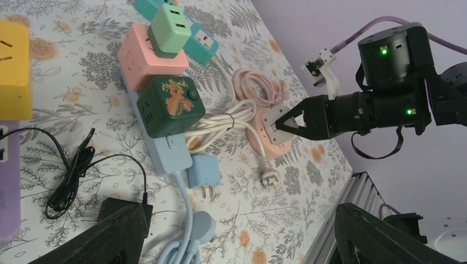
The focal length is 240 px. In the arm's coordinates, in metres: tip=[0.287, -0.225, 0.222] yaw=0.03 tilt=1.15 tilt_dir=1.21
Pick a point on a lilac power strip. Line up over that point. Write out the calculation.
Lilac power strip: at (10, 163)
Going straight down, the gripper lands at: (101, 256)
Offset right in the picture ≈ -0.096 m
Offset up in the picture ≈ 0.063 m
Picture right, in the arm's axes = (cos(yaw), sin(yaw)) = (cos(0.03), sin(0.03)) = (1.000, 0.030)
Picture up, in the arm's axes = (-sin(yaw), cos(yaw)) = (-0.030, 1.000)
Move = offset right × picture right + offset up × picture up = -0.096 × (1.000, 0.030) + 0.063 × (-0.030, 1.000) = (-0.098, 0.060) m
Target = tip + move = (0.287, -0.225) + (-0.098, 0.060) = (0.189, -0.165) m
Length of the move = √((-0.098)² + 0.060²) = 0.115 m
Already lined up (within 0.02 m)? 0.115 ≥ 0.02, so no
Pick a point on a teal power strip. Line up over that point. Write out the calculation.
Teal power strip: at (201, 46)
Going straight down, the gripper lands at: (101, 256)
Offset right in the picture ≈ 0.066 m
Offset up in the picture ≈ 0.339 m
Picture right, in the arm's axes = (cos(yaw), sin(yaw)) = (cos(0.03), sin(0.03)) = (1.000, 0.030)
Picture up, in the arm's axes = (-sin(yaw), cos(yaw)) = (-0.030, 1.000)
Move = offset right × picture right + offset up × picture up = 0.066 × (1.000, 0.030) + 0.339 × (-0.030, 1.000) = (0.056, 0.341) m
Target = tip + move = (0.287, -0.225) + (0.056, 0.341) = (0.343, 0.116) m
Length of the move = √(0.056² + 0.341²) = 0.346 m
Already lined up (within 0.02 m)? 0.346 ≥ 0.02, so no
